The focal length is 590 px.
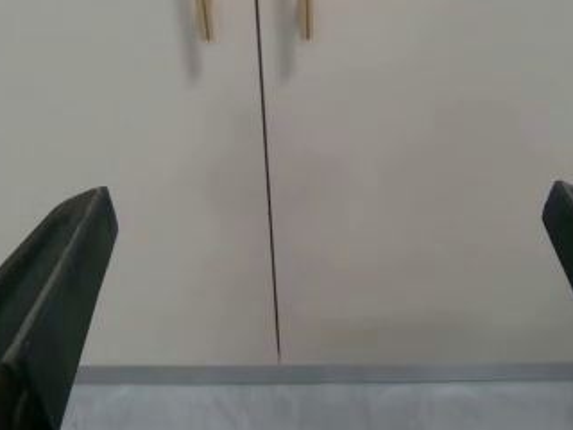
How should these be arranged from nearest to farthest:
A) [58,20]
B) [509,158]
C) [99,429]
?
[58,20], [509,158], [99,429]

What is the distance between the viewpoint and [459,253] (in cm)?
65.3

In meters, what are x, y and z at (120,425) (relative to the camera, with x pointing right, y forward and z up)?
(-0.235, 0.817, -0.297)

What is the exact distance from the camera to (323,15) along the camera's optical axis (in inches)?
19.26

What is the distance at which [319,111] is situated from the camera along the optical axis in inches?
21.42

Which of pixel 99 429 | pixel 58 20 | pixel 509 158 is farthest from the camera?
pixel 99 429

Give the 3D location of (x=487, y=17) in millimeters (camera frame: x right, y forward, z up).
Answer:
(168, 491, 165)

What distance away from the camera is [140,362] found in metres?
0.756

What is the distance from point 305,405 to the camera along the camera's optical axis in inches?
32.80

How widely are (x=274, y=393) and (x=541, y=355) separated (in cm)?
37.2

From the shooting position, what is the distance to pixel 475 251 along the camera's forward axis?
25.64 inches

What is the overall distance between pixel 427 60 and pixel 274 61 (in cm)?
13.3

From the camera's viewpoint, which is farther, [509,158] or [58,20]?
[509,158]

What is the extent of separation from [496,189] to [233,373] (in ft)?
1.511

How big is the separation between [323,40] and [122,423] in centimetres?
60.6

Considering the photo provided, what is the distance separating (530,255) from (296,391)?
15.38 inches

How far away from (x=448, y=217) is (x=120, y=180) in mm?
341

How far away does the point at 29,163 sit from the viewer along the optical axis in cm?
57.4

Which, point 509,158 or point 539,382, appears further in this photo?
point 539,382

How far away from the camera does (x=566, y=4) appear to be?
19.08 inches

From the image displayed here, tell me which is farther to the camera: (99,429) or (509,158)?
(99,429)

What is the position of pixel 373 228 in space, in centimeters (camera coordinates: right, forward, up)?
(9.2, 62.9, -1.5)

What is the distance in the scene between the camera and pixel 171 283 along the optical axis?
2.215ft
